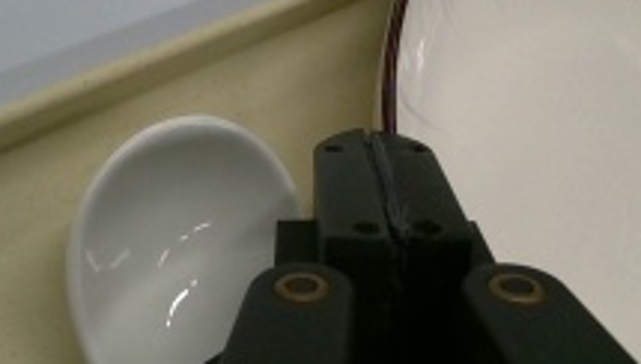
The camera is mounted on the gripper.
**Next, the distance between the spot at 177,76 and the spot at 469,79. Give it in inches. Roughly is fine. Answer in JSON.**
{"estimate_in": 3}

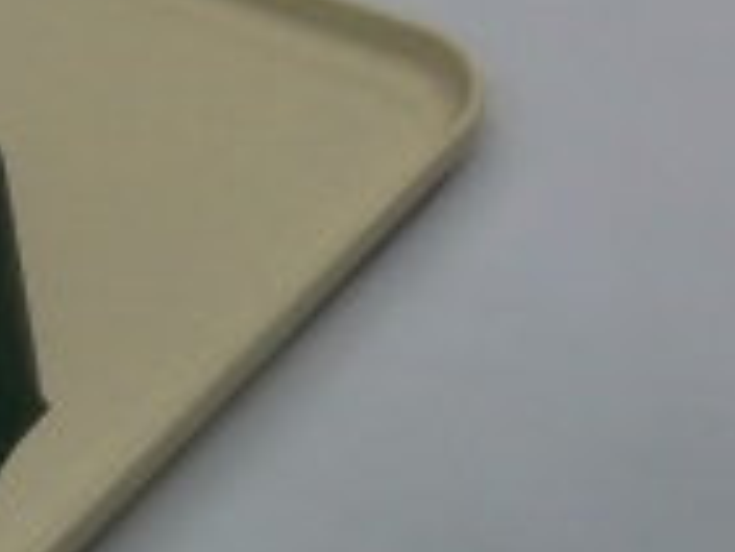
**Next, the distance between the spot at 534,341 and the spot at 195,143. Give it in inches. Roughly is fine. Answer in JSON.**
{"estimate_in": 4}

